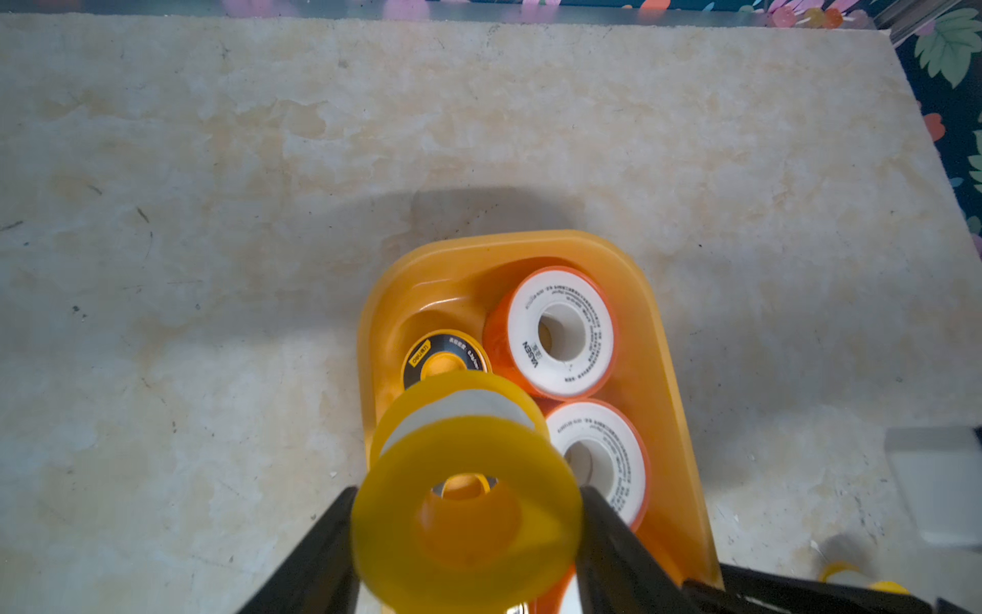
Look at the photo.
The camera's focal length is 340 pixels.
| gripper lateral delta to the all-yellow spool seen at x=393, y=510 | 1.8 cm left |
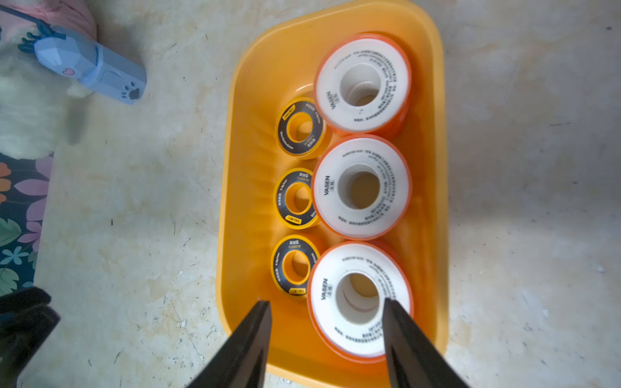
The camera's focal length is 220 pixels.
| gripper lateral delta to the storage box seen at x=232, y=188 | 7.3 cm left |
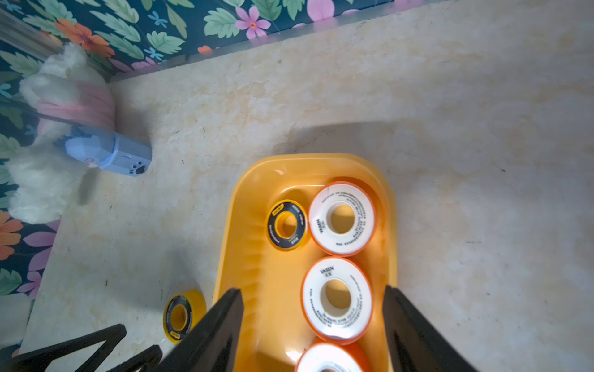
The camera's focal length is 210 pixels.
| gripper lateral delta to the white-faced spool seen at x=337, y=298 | 3.4 cm right |
